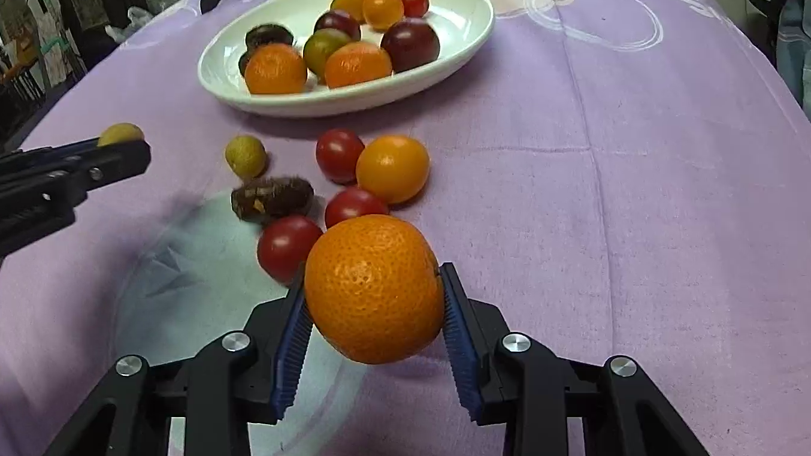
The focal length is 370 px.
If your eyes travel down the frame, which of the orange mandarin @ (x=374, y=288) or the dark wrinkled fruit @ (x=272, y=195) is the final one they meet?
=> the orange mandarin
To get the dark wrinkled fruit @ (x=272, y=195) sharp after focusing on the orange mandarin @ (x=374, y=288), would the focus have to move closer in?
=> no
